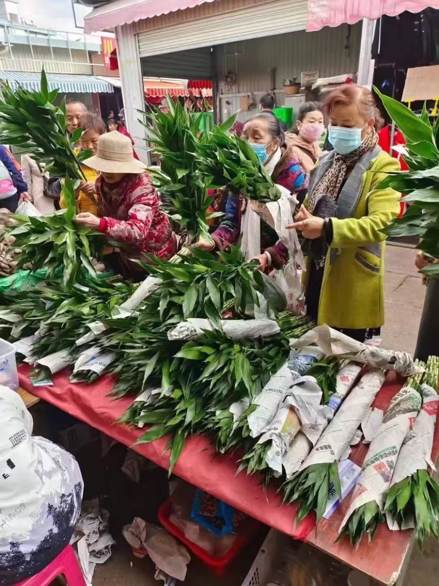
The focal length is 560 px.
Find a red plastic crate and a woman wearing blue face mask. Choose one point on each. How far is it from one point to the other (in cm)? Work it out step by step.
Red plastic crate: at (200, 551), depth: about 236.2 cm
Woman wearing blue face mask: at (348, 218), depth: about 248.1 cm
Gap across the image: about 155.6 cm
Depth gap = 248.1 - 236.2 = 11.9 cm
Straight-line distance = sqrt(gap across the image^2 + depth gap^2) = sqrt(155.6^2 + 11.9^2) = 156.1 cm
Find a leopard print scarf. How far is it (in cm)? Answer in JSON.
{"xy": [341, 171], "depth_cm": 257.1}
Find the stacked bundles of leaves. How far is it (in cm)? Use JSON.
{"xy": [386, 457], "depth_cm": 181.3}
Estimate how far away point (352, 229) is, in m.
2.289
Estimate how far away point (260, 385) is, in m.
2.065
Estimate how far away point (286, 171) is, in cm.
282.7
